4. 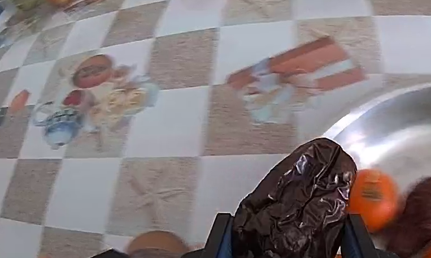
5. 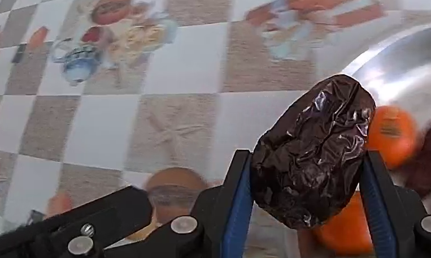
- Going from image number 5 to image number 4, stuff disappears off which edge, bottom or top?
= bottom
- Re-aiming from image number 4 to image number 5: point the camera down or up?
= down
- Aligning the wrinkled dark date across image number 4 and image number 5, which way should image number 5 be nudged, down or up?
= down
